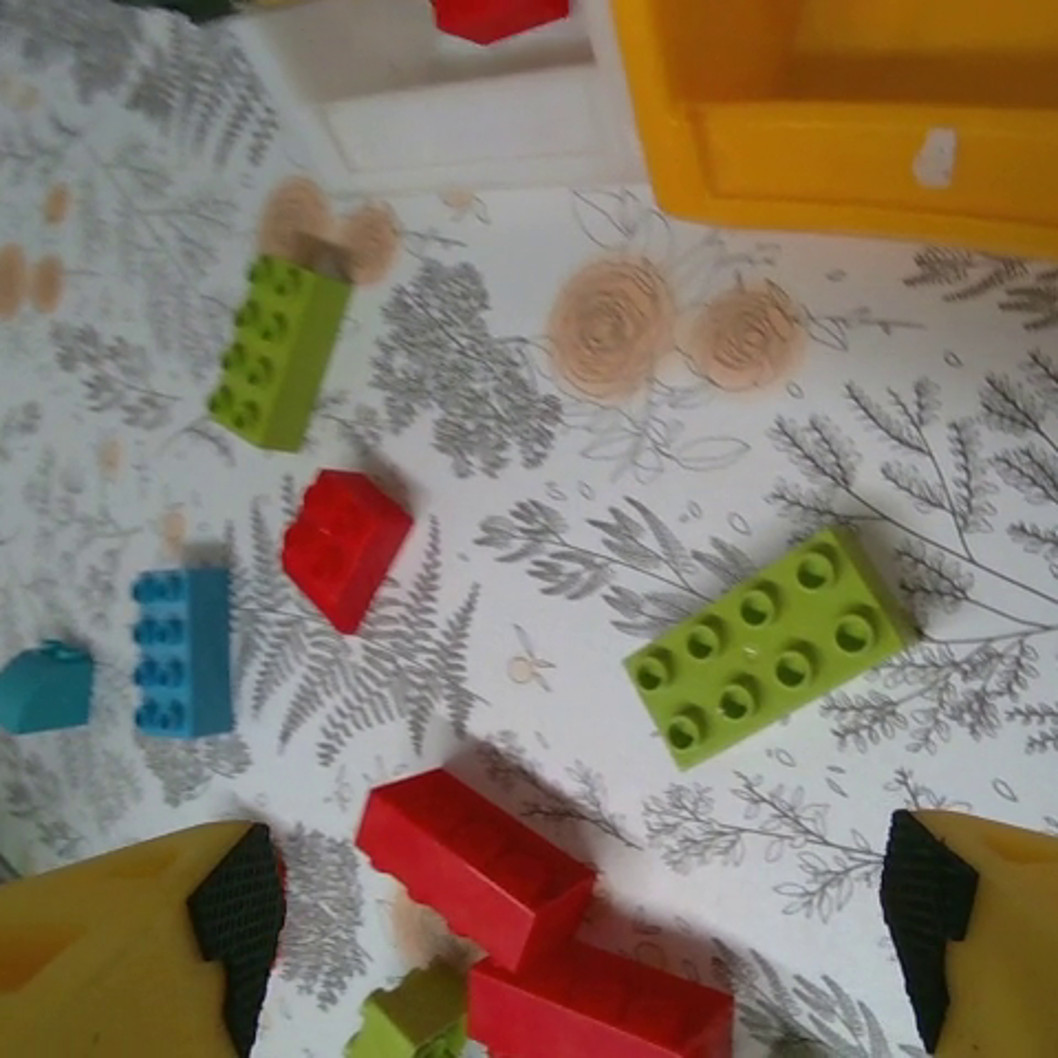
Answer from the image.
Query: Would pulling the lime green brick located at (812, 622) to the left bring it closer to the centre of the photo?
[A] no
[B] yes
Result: [B] yes
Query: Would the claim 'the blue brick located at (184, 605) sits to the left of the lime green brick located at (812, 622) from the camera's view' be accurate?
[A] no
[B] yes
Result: [B] yes
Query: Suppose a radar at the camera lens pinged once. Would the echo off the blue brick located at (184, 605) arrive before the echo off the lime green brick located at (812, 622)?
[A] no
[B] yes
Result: [A] no
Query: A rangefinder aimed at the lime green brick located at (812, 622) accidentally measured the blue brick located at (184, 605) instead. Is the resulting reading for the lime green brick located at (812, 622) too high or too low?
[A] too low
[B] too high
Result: [B] too high
